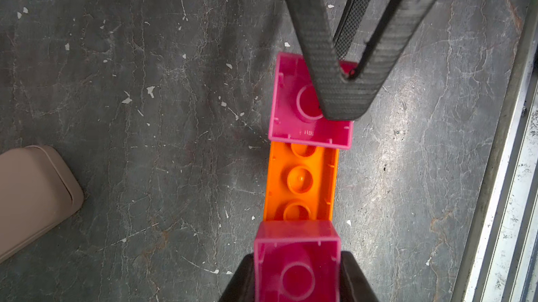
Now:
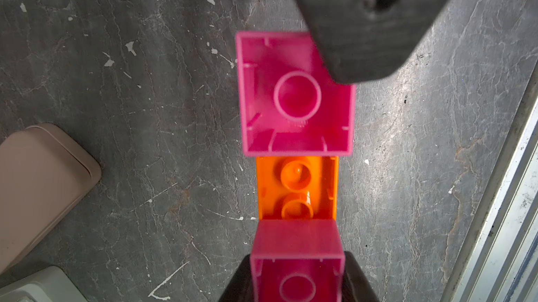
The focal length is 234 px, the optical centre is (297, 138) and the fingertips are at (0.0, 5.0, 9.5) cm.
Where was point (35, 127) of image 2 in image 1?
[35, 147]
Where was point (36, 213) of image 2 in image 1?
out of view
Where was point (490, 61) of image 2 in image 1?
[453, 144]
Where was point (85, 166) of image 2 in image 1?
[70, 192]
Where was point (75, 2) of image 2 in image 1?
[114, 49]
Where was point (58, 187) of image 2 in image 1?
[35, 209]
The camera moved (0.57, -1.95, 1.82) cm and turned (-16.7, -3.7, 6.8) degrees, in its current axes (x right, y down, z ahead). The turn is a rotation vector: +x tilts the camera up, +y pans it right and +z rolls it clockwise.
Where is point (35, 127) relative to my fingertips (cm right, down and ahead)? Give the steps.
Same point in image 1: (35, 147)
Lens distortion: small
Corrected for the turn = (35, 147) rotated by (16.7, 3.7, -6.8) degrees = (63, 108)
Parallax in x = 63 - 35 = 28 px
Pixels from centre = 63 - 297 = -234 px
Depth = (focal length * move right - pixels from centre * move ahead) / parallax = (234 * 0.57 - (-234) * 1.82) / 28 = (133.38 - (-425.88)) / 28 = 559.26 / 28 = 20.0 cm
Right of the camera: about -22.5 cm
Down from the camera: about -0.8 cm
Offset = (right, down, depth) - fingertips = (-22.5, -0.8, 20.0) - (0.0, 5.0, 9.5) = (-22.5, -5.8, 10.5) cm
Would closing now pinch that exact spot? no
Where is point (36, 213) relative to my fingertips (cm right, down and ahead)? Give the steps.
Same point in image 1: out of view, so can't triangulate
Estimated depth: about 20.8 cm
Right of the camera: about -23.3 cm
Down from the camera: about 6.3 cm
Offset = (right, down, depth) - fingertips = (-23.3, 6.3, 20.8) - (0.0, 5.0, 9.5) = (-23.3, 1.3, 11.3) cm
Would closing now pinch that exact spot? no
